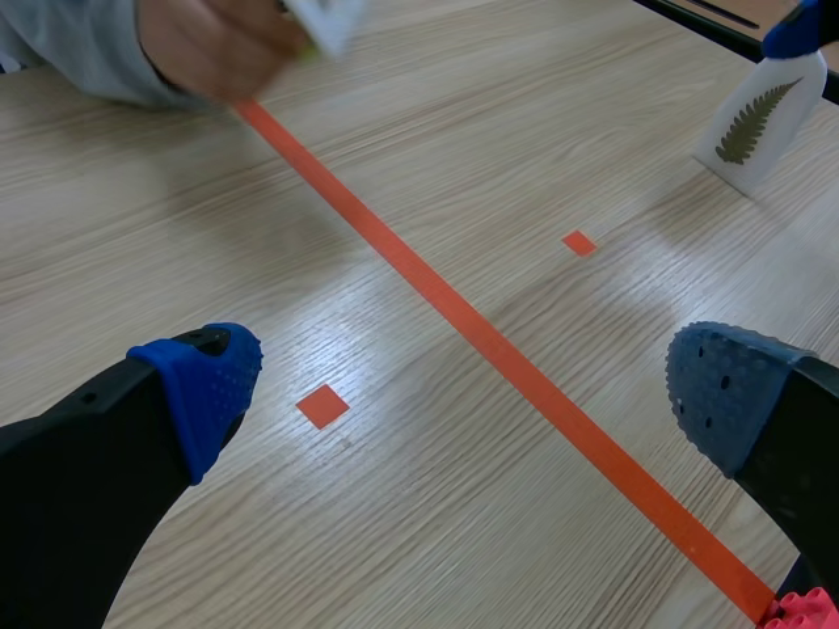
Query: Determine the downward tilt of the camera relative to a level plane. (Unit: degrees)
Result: 52
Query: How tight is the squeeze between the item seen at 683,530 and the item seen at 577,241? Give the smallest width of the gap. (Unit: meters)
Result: 0.10
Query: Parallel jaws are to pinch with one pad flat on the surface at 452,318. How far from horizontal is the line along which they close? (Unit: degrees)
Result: 90
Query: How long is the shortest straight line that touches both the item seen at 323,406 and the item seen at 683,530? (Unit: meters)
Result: 0.08
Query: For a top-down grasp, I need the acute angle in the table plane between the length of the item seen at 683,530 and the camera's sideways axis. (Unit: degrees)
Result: 50
